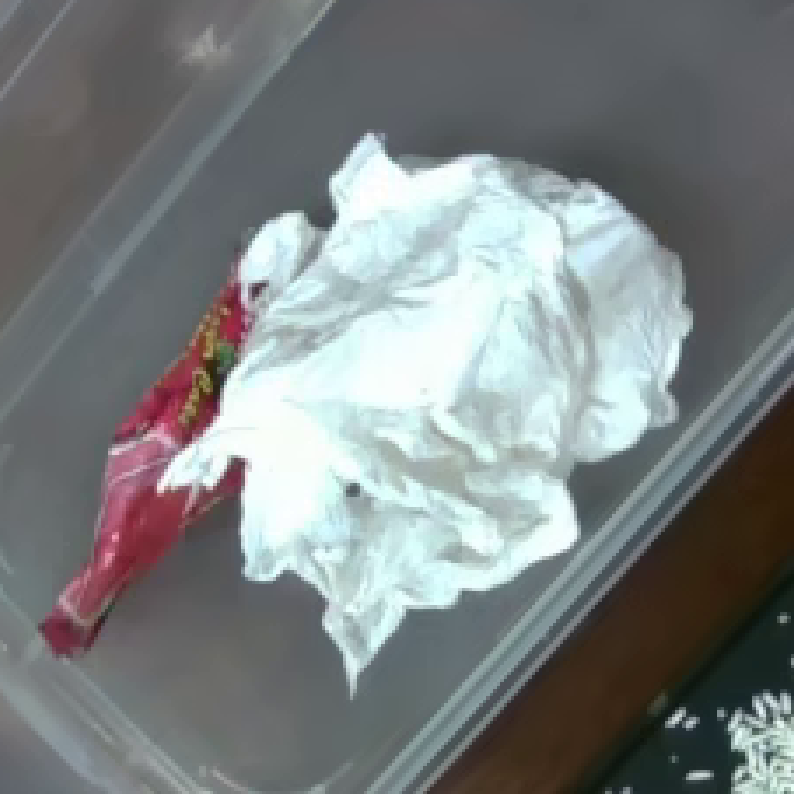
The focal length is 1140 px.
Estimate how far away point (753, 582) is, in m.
0.307
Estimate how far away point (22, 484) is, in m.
0.358
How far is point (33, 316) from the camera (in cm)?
35.6
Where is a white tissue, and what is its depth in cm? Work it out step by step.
Pixel: (456, 365)
Edge pixels: (246, 552), (608, 201)
Size in pixels = √((608 - 246)² + (552 - 201)²) = 504 px
Real size ≈ 13.1 cm
Distance = focal length × real size / size in pixels = 1140 × 13.1 / 504 = 29.6 cm
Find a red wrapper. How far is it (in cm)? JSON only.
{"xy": [145, 519], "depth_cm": 32.9}
